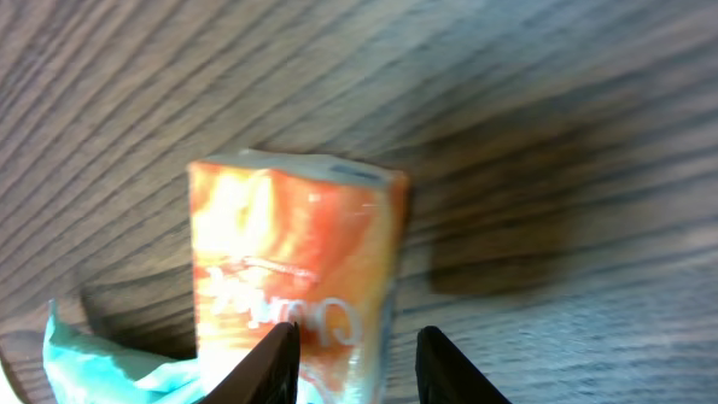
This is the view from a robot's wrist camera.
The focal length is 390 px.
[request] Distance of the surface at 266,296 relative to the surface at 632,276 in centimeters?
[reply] 8.8 cm
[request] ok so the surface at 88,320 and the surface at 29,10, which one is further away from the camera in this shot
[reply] the surface at 88,320
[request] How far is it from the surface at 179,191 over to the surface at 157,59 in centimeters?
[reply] 4.2 cm
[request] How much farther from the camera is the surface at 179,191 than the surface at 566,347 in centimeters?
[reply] 3.0 cm
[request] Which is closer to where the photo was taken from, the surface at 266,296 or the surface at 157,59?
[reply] the surface at 266,296
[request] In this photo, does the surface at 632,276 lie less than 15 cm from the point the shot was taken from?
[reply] yes
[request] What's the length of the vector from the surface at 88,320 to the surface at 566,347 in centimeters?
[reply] 18.0 cm
